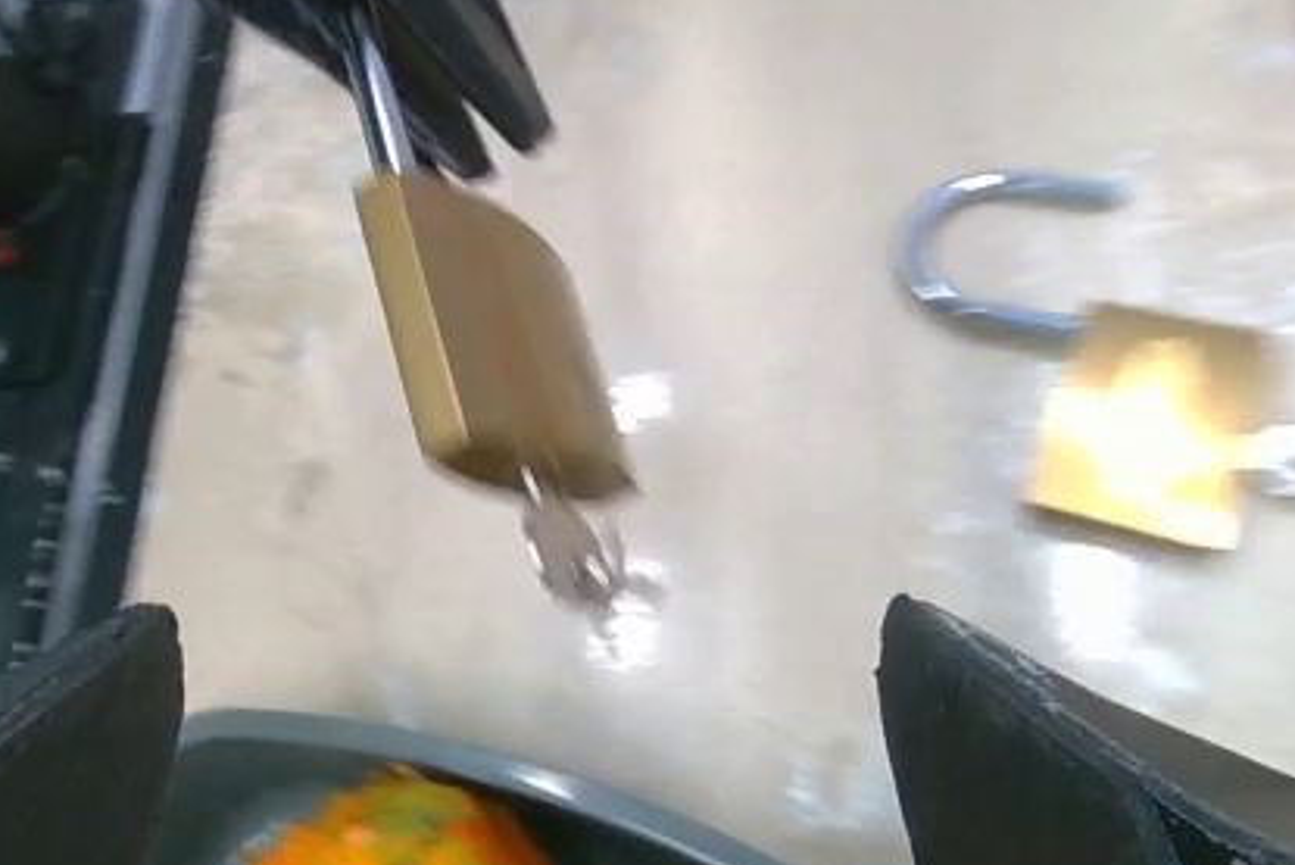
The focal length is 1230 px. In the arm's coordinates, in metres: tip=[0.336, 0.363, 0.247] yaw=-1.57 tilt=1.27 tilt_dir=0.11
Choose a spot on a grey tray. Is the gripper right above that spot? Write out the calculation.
Grey tray: pixel (251, 772)
Going straight down, the gripper lands at: (791, 819)
Error right in the picture ≈ -0.159 m
Error up in the picture ≈ 0.015 m
Picture right, in the arm's axes = (cos(yaw), sin(yaw)) = (cos(-1.57), sin(-1.57)) = (0.001, -1.000)
Picture up, in the arm's axes = (-sin(yaw), cos(yaw)) = (1.000, 0.001)
Move = error right × picture right + error up × picture up = -0.159 × (0.001, -1.000) + 0.015 × (1.000, 0.001) = (0.015, 0.159) m
Target = tip + move = (0.336, 0.363) + (0.015, 0.159) = (0.351, 0.522) m
Length of the move = √(0.015² + 0.159²) = 0.160 m
Lined up (within 0.02 m)? 0.160 ≥ 0.02, so no
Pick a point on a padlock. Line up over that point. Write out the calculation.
Padlock: pixel (1153, 429)
Going straight down, the gripper lands at: (791, 819)
Error right in the picture ≈ 0.110 m
Error up in the picture ≈ 0.099 m
Picture right, in the arm's axes = (cos(yaw), sin(yaw)) = (cos(-1.57), sin(-1.57)) = (0.001, -1.000)
Picture up, in the arm's axes = (-sin(yaw), cos(yaw)) = (1.000, 0.001)
Move = error right × picture right + error up × picture up = 0.110 × (0.001, -1.000) + 0.099 × (1.000, 0.001) = (0.099, -0.110) m
Target = tip + move = (0.336, 0.363) + (0.099, -0.110) = (0.435, 0.253) m
Length of the move = √(0.099² + (-0.110)²) = 0.148 m
Lined up before moving (within 0.02 m)? 0.148 ≥ 0.02, so no
